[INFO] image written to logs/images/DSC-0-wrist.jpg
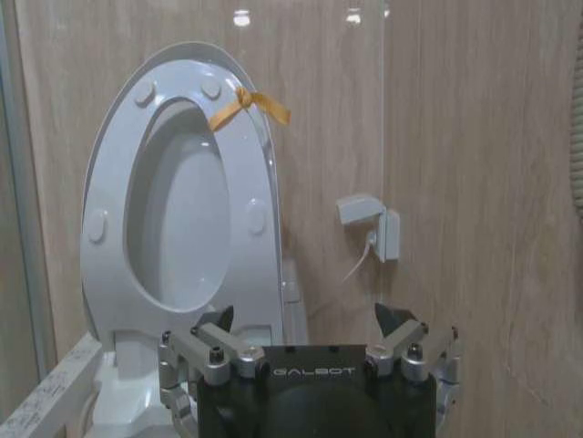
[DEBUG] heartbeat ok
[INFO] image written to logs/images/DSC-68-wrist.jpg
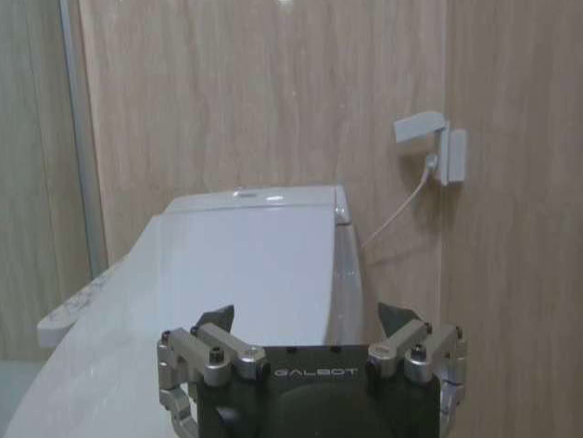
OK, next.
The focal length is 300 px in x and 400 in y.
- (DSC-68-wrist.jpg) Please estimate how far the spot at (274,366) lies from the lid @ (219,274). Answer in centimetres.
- 35.0 centimetres
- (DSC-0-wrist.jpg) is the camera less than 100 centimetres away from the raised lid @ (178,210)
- Yes
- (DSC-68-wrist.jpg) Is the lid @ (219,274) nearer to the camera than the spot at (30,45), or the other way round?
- The lid @ (219,274)
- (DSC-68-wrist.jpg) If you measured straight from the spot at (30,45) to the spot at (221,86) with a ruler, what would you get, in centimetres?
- 52.0 centimetres
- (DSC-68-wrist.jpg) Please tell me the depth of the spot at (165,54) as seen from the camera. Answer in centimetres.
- 89.9 centimetres
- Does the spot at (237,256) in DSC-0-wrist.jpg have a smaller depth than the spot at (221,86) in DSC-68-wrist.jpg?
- Yes
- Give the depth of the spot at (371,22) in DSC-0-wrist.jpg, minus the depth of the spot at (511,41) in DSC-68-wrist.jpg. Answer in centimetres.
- 34.4 centimetres
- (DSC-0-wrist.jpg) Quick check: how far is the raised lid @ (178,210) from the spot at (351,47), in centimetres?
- 59.6 centimetres
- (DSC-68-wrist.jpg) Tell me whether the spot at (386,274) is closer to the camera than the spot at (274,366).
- No
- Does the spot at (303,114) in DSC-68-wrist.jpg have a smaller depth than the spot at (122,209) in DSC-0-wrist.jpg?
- No
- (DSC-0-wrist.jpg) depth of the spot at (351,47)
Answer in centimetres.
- 84.8 centimetres
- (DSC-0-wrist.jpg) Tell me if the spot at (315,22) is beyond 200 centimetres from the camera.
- No
